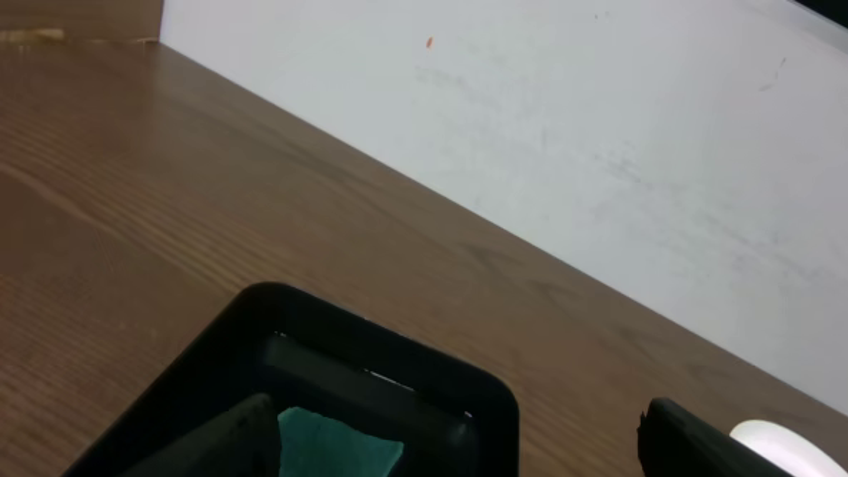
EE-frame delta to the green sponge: Left by 0.06 m, down by 0.12 m, forward by 0.09 m
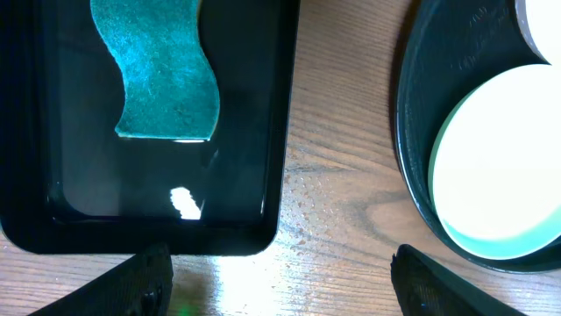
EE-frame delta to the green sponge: Left by 0.09 m, up by 0.07 m, forward by 0.14 m
